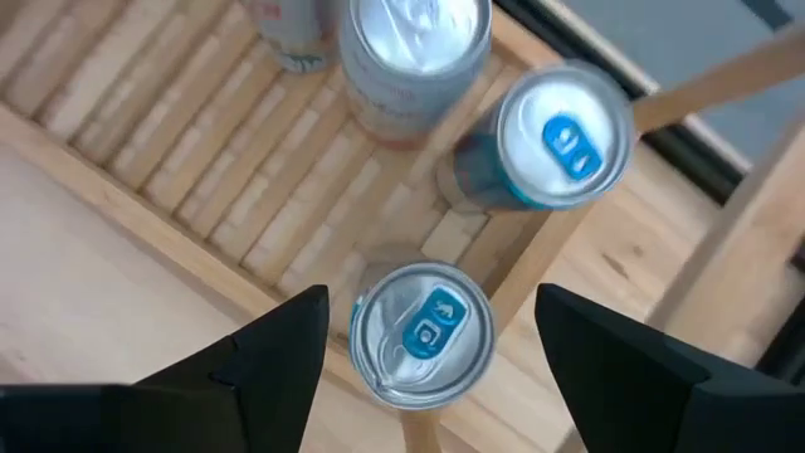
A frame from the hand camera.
If the gripper shifted slightly left, as seen from its camera, would its distance to the blue-topped can located at (562,139) become larger or smaller? larger
If you stood beside the camera facing the same way as the lens, which side is the blue-topped can located at (562,139) on, left or right? right
